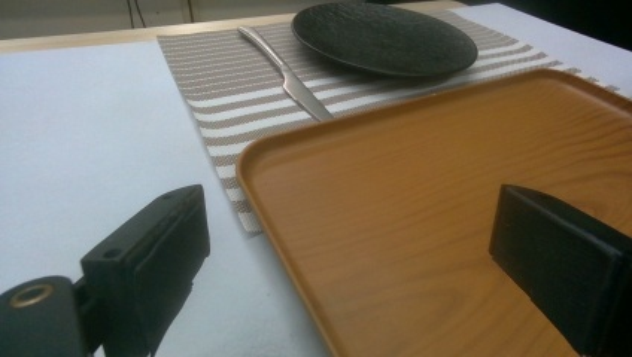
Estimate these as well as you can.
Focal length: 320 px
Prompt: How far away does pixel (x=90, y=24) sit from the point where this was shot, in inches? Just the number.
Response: 42.2

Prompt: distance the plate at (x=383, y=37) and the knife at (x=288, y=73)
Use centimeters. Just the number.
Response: 14.7

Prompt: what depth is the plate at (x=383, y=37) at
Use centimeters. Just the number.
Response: 39.0

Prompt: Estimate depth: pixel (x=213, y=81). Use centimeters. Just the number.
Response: 30.0

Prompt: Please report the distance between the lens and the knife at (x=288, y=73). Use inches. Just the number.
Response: 12.5

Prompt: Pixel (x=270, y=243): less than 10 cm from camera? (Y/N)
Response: N

